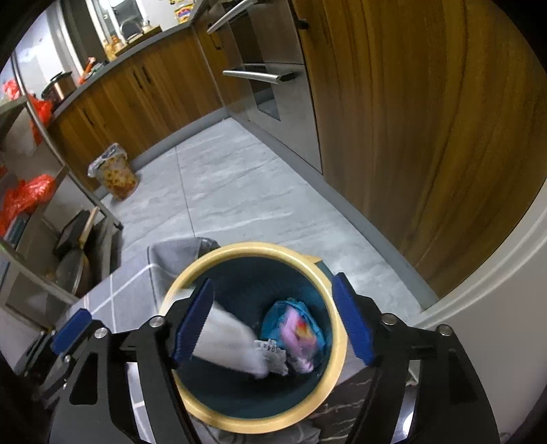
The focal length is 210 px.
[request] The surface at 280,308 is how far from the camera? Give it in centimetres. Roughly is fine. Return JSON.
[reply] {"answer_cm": 41}
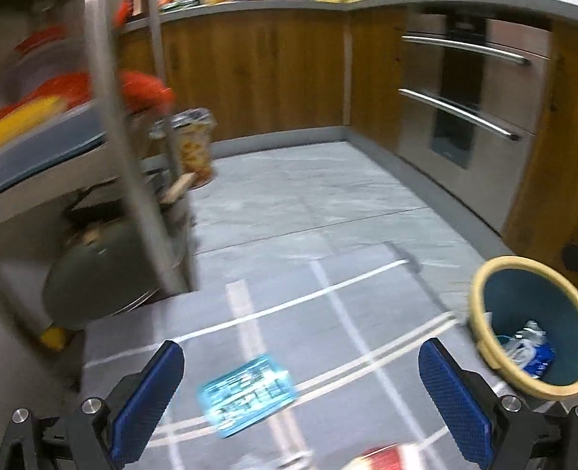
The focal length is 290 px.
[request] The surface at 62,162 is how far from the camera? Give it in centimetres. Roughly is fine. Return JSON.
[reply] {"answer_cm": 26}
